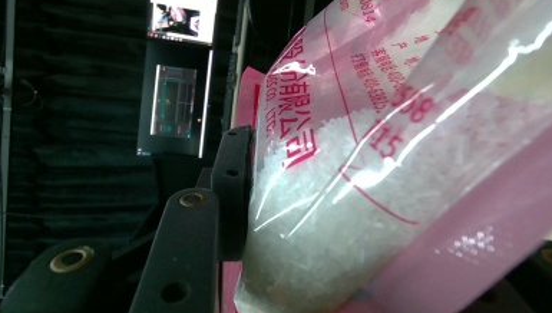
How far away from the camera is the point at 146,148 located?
72.97 inches

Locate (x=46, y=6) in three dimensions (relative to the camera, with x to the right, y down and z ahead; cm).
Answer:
(-135.8, -88.8, 177.8)

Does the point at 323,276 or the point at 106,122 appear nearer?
the point at 323,276

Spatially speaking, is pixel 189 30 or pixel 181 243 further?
pixel 189 30

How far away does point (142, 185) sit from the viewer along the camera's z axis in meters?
2.010

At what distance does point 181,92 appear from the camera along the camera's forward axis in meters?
1.793

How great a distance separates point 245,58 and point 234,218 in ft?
4.115

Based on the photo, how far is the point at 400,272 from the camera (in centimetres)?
6.5

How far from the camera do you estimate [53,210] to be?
200.0cm

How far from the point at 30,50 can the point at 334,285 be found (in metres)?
2.393

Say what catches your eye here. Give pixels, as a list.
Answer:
- clear film (364,197)

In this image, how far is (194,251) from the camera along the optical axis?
2.45 inches

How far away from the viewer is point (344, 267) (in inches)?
2.69

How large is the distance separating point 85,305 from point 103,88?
7.021 feet

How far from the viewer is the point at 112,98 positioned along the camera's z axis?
1.888 m

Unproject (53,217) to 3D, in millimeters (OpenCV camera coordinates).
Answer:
(-1474, 404, 2007)

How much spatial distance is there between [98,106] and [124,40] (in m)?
0.437
